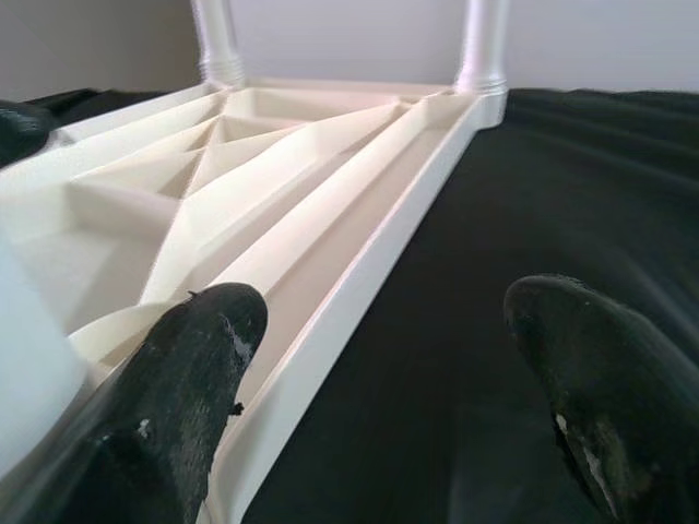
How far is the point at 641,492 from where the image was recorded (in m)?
0.060

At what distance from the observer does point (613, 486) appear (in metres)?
0.065

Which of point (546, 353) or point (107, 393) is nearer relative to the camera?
point (107, 393)

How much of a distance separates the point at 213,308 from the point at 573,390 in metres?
0.064

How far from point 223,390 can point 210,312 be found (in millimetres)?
14

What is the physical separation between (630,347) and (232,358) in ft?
0.215

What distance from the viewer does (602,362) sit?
0.070m

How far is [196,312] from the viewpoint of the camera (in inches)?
3.05

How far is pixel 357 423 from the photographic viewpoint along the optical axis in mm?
155

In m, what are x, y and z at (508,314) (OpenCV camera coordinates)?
(0.036, 0.013, 0.101)

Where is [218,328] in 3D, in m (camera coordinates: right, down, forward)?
(-0.023, 0.012, 0.077)

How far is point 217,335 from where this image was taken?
0.247 feet

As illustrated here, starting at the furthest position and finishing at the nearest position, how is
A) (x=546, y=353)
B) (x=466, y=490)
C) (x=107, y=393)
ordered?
(x=466, y=490) → (x=546, y=353) → (x=107, y=393)

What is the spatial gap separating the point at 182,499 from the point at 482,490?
108 millimetres

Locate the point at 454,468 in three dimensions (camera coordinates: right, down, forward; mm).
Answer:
(34, 70, 144)

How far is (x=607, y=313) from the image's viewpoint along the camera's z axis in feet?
0.236

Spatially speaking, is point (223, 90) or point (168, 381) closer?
point (168, 381)

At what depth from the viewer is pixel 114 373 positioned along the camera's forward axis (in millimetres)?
65

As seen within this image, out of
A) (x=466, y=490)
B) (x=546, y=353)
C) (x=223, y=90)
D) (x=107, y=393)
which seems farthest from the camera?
(x=223, y=90)

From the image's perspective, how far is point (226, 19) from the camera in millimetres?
416

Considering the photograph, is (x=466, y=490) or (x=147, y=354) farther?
(x=466, y=490)

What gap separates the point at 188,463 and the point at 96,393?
1.6 cm

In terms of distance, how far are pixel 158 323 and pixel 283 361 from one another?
6.6 centimetres
